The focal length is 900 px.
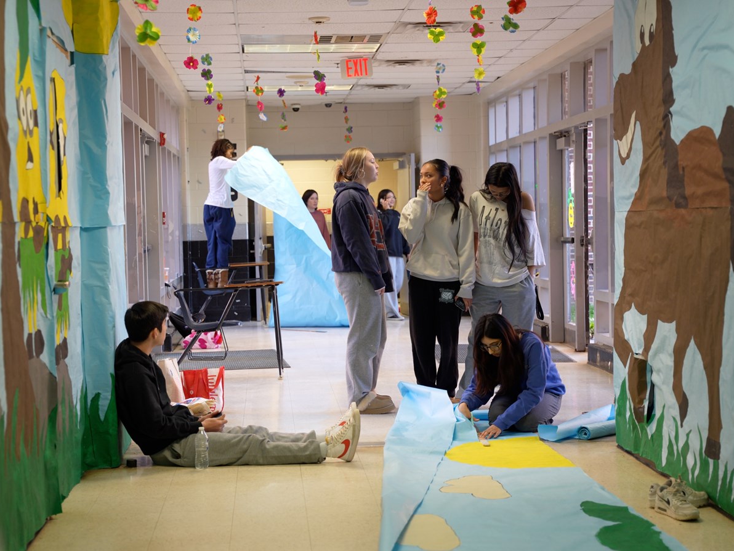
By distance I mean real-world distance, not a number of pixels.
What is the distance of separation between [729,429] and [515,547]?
90cm

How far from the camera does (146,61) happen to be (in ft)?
25.5

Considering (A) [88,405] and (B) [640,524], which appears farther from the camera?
(A) [88,405]

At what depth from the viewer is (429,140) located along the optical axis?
11.5m

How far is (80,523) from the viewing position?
3.28m

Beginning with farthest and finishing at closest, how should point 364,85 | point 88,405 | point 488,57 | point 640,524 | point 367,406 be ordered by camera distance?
point 364,85
point 488,57
point 367,406
point 88,405
point 640,524

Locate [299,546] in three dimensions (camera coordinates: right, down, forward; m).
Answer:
(-0.23, 0.92, 3.04)

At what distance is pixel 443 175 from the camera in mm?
5377

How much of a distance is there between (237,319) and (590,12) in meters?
5.78

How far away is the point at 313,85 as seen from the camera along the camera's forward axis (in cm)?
1027

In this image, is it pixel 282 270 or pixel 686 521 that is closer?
pixel 686 521

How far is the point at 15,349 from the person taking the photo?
2.82m

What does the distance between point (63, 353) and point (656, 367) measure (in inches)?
97.8

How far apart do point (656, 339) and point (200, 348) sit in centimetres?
524

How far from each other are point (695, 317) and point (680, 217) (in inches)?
15.7

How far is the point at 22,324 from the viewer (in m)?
2.93

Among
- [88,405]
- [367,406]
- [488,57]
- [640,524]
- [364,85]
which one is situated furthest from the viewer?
[364,85]

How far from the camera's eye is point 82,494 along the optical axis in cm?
367

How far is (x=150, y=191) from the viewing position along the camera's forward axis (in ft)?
26.7

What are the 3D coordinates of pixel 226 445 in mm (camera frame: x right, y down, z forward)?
(-649, 782, 4114)

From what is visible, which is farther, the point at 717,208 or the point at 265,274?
the point at 265,274

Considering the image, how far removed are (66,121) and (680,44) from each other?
8.18 feet

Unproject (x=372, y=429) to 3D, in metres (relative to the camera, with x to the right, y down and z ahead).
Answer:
(0.03, 0.83, 4.85)
